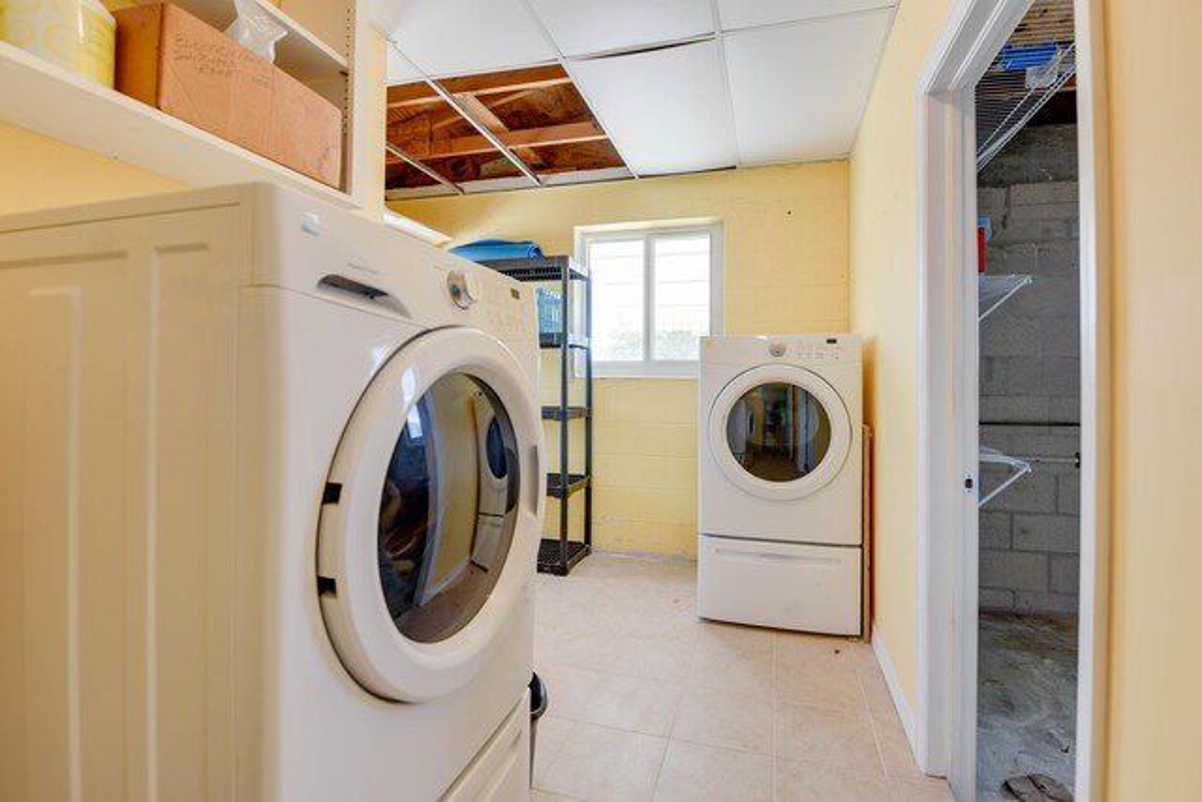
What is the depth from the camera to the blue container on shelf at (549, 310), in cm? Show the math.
Edges: (547, 287), (552, 333)
Real size across the line of sight ≈ 26.5 cm
Size in the image = √((552 − 547)² + (333 − 287)²) = 46 px
Focal length ≈ 540 px
Depth = focal length × real size / size in the image = 540 × 26.5 / 46 = 311.1 cm
